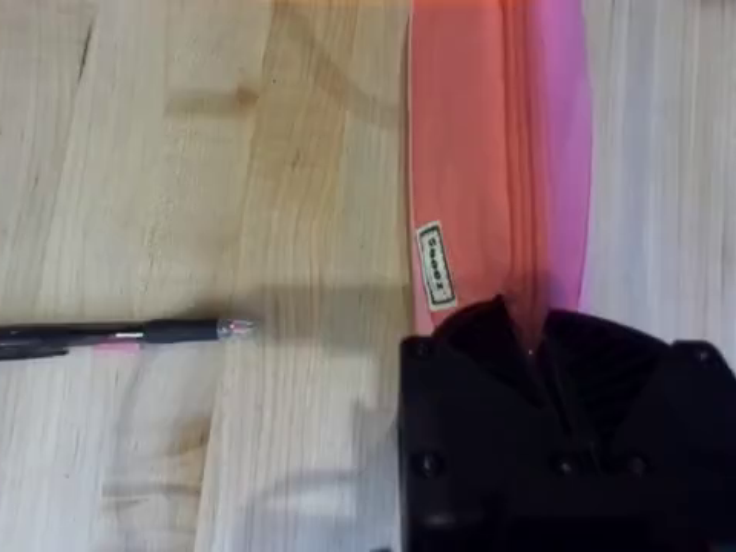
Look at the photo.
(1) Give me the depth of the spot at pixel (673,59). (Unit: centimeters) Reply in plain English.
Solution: The spot at pixel (673,59) sits 30.0 centimeters from the camera.
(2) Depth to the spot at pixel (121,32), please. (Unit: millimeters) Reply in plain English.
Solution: From where the picture was taken, the spot at pixel (121,32) is about 298 millimeters away.
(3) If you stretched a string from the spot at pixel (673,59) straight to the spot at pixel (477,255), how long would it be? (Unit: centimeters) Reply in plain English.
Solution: distance from the spot at pixel (673,59) to the spot at pixel (477,255) is roughly 19.1 centimeters
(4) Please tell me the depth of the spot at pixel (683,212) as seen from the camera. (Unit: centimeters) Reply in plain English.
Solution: From where the picture was taken, the spot at pixel (683,212) is about 28.7 centimeters away.
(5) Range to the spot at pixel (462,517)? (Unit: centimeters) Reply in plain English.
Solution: The camera is separated from the spot at pixel (462,517) by 10.2 centimeters.
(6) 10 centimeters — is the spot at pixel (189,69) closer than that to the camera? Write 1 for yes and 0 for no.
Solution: 0
